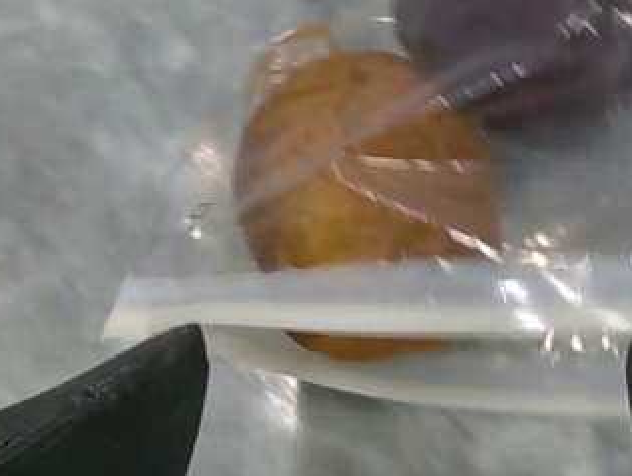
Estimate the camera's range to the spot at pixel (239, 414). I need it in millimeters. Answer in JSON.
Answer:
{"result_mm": 197}
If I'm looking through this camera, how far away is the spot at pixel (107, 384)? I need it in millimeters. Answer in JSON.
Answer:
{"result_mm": 116}
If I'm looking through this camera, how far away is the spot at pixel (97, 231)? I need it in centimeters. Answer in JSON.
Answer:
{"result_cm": 21}
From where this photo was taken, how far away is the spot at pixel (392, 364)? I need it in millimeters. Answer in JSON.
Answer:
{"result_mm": 187}
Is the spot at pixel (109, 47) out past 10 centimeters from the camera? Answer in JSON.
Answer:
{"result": true}
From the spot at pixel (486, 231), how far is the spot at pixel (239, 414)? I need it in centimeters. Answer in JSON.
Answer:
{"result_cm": 7}
